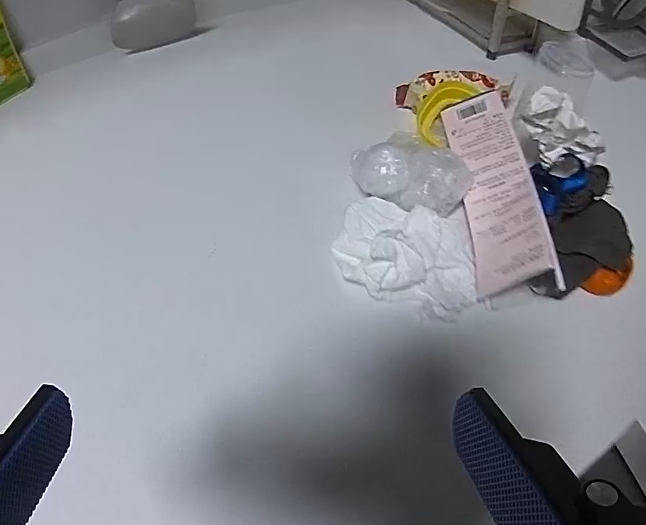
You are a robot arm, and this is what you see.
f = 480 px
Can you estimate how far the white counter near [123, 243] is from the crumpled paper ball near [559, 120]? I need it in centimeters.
33.6 cm

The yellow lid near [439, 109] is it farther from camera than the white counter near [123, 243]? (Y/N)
Y

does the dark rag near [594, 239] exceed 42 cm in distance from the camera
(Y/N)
N

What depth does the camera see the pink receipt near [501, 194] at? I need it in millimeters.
323 mm

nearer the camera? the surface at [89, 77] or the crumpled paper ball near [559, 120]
The crumpled paper ball near [559, 120]

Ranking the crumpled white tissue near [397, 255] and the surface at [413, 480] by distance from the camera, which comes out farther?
The crumpled white tissue near [397, 255]

